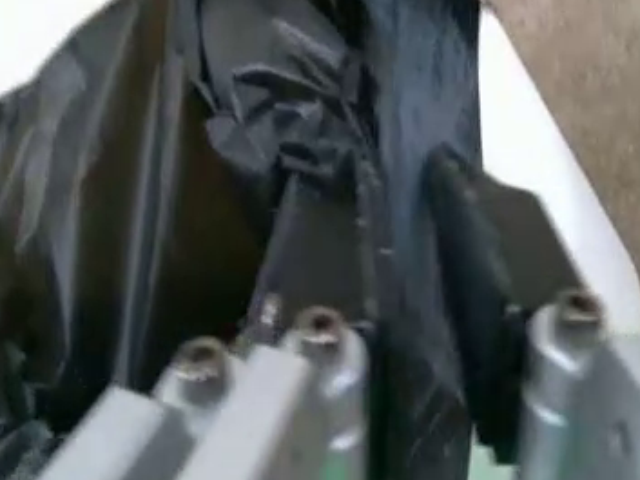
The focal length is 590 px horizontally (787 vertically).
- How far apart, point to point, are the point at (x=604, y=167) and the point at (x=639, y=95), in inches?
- Just about 1.7 in.
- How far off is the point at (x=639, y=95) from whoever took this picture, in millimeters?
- Maybe 393 mm.
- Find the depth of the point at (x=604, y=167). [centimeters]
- Roughly 39.7 cm.
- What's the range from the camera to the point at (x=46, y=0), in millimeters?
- Roughly 623 mm from the viewpoint.
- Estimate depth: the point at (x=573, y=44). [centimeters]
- It's roughly 44.4 cm from the lens.
